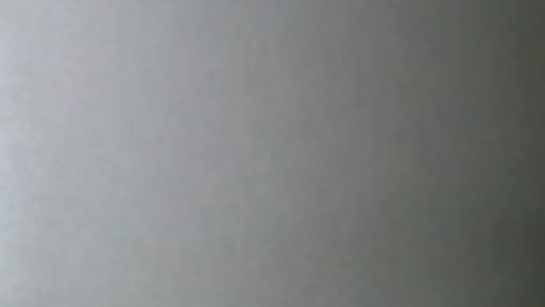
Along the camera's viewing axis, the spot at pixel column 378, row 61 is 44 millimetres out.
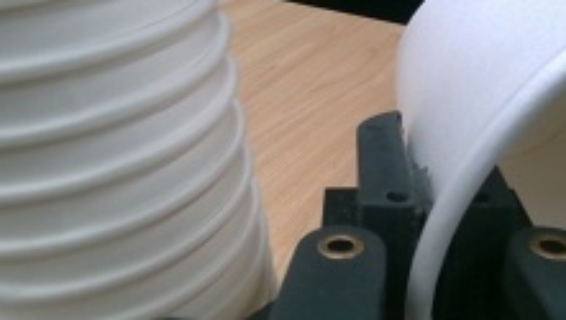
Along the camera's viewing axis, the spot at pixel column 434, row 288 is 77 millimetres out.
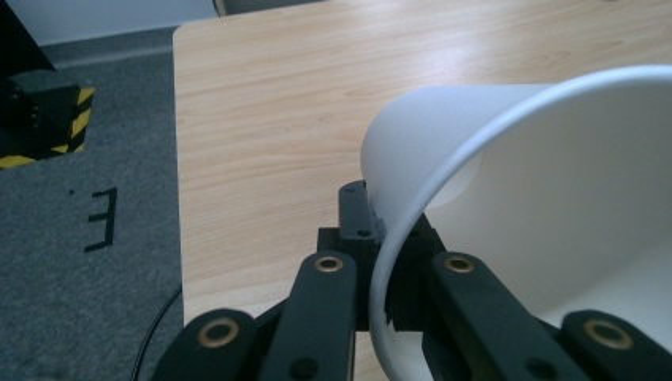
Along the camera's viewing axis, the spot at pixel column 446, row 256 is 76 millimetres out.
